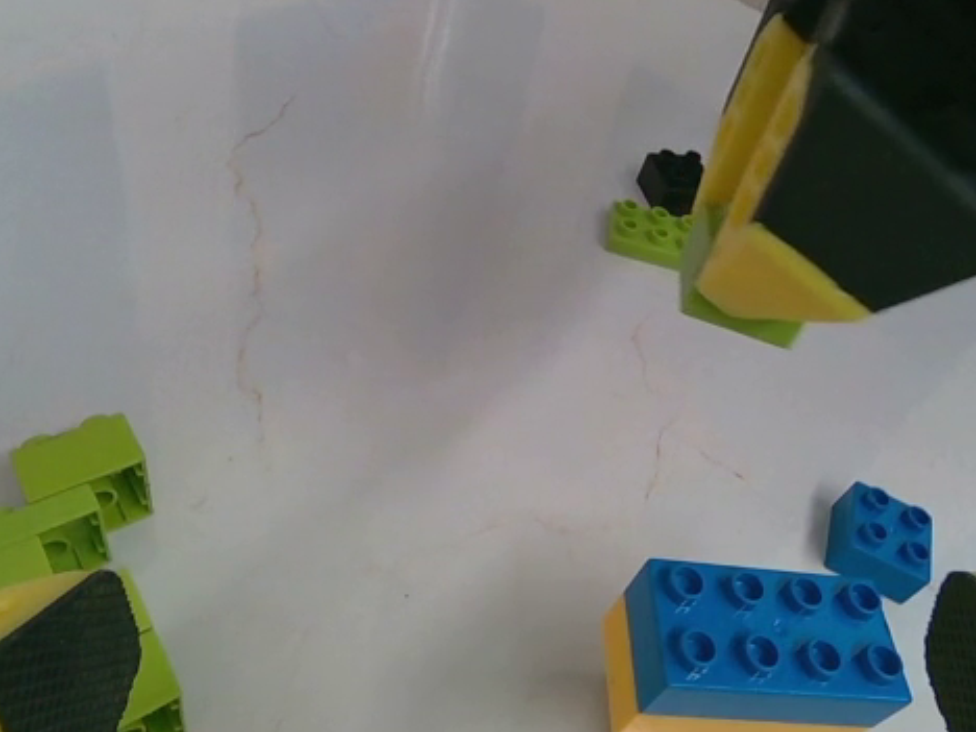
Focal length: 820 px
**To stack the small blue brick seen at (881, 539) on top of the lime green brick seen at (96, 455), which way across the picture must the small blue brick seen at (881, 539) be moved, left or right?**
Left

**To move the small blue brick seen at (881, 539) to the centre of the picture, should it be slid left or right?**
Left

